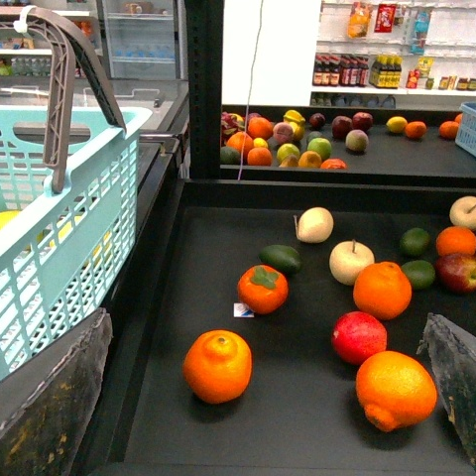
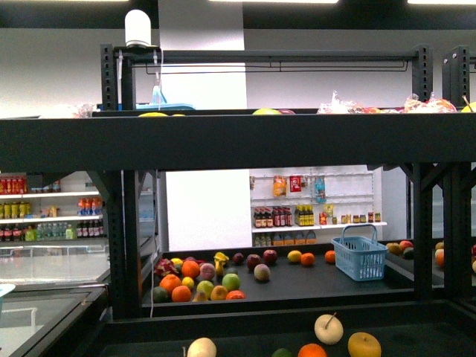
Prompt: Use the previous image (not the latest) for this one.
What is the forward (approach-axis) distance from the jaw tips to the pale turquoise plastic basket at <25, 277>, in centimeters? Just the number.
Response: 15.6

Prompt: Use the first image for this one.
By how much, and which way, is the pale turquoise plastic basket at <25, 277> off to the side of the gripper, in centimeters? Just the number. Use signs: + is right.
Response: -15.8

